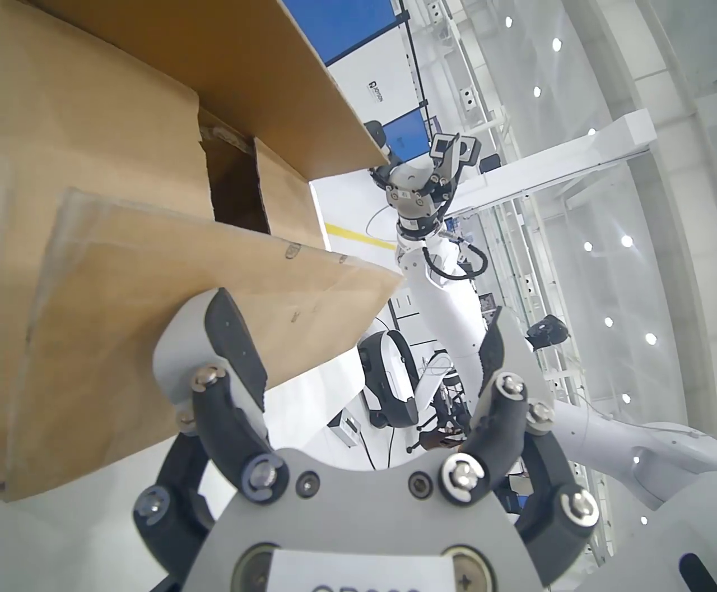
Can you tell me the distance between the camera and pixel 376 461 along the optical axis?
1933 mm

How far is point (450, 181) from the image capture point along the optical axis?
13.48 inches

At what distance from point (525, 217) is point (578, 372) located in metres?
4.784

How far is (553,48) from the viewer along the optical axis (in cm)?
593.5

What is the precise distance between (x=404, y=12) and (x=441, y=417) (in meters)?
3.717

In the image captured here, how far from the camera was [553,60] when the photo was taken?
6084 mm

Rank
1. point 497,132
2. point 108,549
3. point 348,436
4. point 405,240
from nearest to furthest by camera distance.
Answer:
point 108,549 → point 405,240 → point 348,436 → point 497,132

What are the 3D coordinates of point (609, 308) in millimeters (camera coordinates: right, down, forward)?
(6723, 339, 7059)

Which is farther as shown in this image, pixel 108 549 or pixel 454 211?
pixel 454 211

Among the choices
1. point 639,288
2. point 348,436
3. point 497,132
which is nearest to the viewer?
point 348,436

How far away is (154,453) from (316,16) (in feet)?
10.050

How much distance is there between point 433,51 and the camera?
645.4 cm

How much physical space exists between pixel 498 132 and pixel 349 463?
28.184 ft

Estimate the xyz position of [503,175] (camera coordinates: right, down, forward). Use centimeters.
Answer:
(337.9, -295.5, 643.2)

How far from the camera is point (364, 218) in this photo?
3523 millimetres

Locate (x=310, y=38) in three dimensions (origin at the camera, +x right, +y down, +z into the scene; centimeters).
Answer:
(-49.7, -228.0, 224.0)

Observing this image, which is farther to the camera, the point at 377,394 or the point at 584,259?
the point at 584,259

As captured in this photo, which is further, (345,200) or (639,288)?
(639,288)

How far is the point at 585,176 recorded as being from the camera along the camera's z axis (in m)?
6.964

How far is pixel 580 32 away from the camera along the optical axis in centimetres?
536.5

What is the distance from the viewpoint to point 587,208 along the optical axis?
720.7 cm

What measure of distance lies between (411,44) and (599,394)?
966.9 cm

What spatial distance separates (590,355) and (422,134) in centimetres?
776.2
